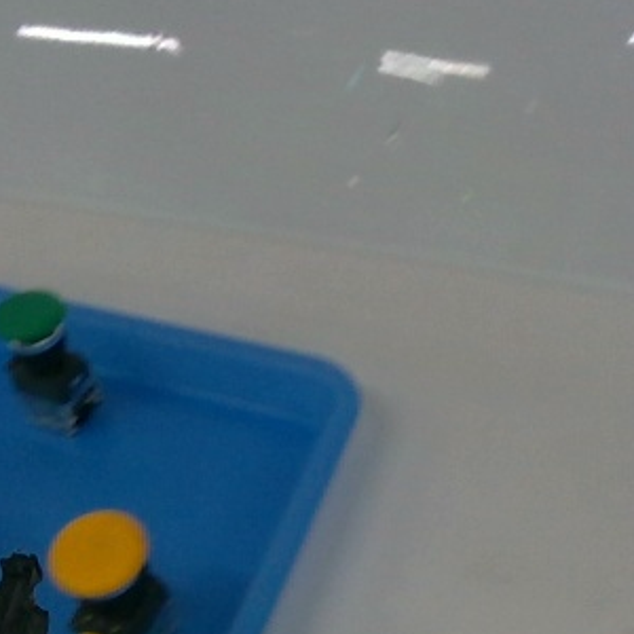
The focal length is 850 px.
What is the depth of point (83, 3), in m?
0.58
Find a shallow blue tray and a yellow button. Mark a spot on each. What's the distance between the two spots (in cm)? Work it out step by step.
Shallow blue tray: pixel (214, 438), depth ~ 46.3 cm
Yellow button: pixel (100, 552), depth ~ 32.5 cm
Gap across the image ~ 5.0 cm
Depth gap = 46.3 - 32.5 = 13.8 cm
Total distance = sqrt(gap across the image**2 + depth gap**2) = sqrt(5.0**2 + 13.8**2) = 14.7 cm
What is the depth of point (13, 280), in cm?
57.6
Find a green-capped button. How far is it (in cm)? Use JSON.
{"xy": [30, 315], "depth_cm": 42.5}
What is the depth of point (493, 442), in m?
0.46
